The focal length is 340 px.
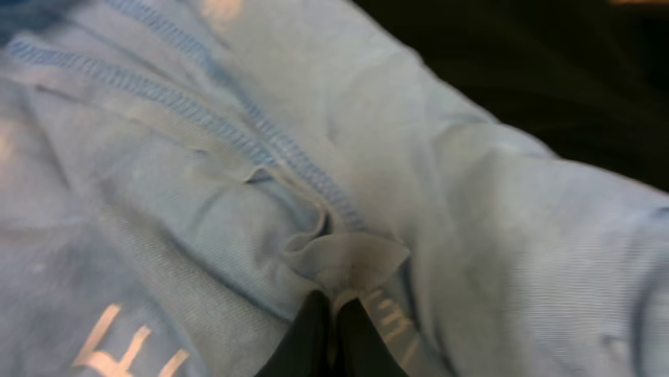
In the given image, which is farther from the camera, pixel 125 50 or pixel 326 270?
pixel 125 50

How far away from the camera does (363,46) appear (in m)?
0.12

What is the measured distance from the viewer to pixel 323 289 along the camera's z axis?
0.10 metres

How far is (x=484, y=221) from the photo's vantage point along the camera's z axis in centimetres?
10.4

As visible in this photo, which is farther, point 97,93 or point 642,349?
point 97,93

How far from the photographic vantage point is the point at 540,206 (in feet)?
0.34

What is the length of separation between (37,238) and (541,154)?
0.536ft

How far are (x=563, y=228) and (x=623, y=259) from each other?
0.063 ft

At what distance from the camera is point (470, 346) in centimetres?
9.8

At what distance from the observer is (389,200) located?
0.357ft

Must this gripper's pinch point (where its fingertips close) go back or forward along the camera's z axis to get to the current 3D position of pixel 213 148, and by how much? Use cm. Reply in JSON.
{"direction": "forward", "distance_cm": 2.0}

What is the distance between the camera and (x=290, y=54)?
0.12 metres

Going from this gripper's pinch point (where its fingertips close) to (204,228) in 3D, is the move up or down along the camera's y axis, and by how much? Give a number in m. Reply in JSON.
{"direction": "up", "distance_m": 0.022}

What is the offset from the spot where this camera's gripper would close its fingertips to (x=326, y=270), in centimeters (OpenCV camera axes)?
(-0.1, -1.0, 0.8)

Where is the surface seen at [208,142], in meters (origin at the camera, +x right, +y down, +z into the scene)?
(-0.042, -0.015, 0.115)

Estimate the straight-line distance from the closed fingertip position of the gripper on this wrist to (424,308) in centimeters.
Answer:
2.9

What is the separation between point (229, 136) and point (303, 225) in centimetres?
4.0

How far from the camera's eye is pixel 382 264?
0.10m

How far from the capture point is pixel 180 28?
0.13 metres

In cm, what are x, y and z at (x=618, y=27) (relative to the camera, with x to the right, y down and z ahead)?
(10.4, -5.8, 12.2)

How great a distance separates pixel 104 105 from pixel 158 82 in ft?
0.07

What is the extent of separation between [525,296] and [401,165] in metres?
0.05

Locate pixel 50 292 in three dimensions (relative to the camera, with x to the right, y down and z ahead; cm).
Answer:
(-8.7, 3.3, 10.4)

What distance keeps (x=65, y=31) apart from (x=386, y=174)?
0.13 meters
